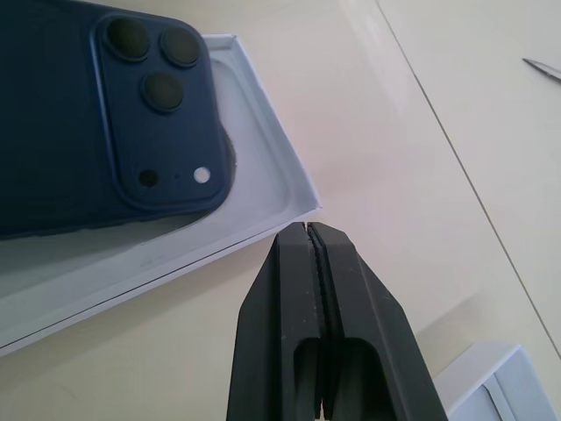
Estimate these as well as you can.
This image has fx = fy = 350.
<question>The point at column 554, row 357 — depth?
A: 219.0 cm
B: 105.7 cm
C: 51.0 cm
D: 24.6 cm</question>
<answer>D</answer>
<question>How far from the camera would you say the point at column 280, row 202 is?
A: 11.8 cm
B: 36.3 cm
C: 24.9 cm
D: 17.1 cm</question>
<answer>D</answer>
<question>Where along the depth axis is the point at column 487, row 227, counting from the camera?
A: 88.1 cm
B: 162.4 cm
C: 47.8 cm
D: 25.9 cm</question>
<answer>D</answer>
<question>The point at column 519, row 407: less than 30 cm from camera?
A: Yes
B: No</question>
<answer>A</answer>
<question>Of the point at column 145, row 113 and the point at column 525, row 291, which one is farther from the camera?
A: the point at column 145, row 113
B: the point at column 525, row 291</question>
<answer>B</answer>
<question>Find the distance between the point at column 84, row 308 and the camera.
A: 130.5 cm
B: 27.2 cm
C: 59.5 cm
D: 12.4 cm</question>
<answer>D</answer>
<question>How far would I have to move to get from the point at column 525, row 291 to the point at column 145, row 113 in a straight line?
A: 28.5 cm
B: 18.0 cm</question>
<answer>A</answer>
